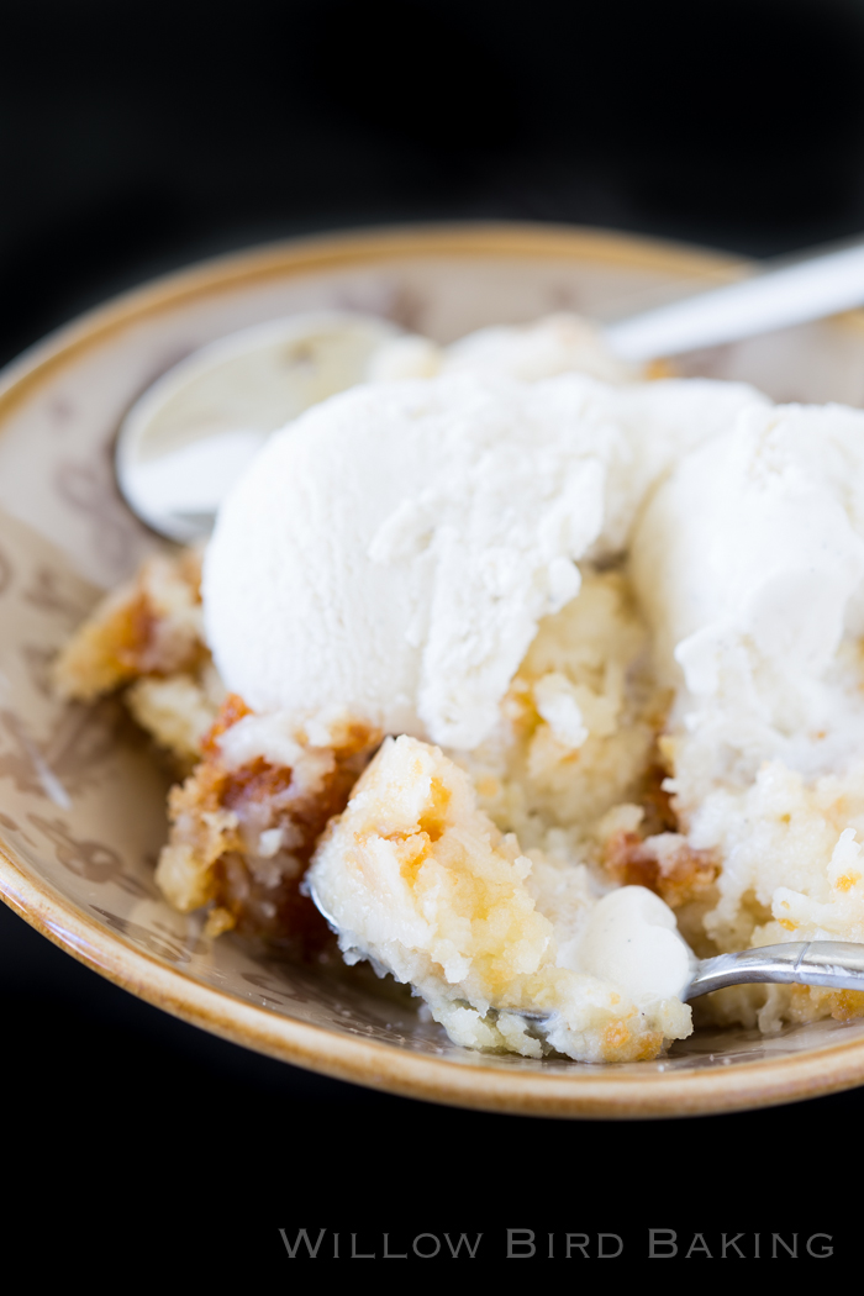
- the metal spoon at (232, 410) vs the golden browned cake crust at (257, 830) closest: The golden browned cake crust.
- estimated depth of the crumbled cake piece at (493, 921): 19.7cm.
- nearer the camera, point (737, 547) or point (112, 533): Point (737, 547).
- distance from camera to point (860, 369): 30.3cm.
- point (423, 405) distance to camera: 23.6cm.
